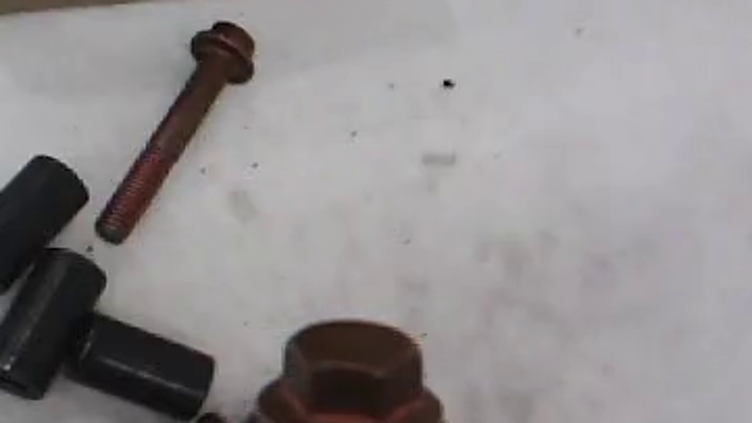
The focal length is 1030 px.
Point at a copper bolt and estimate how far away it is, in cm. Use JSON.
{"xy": [223, 48], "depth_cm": 28.2}
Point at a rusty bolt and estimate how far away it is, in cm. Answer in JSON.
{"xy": [348, 392], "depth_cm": 10.5}
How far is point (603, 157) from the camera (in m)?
0.350
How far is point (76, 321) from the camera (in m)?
0.239
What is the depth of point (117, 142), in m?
0.274
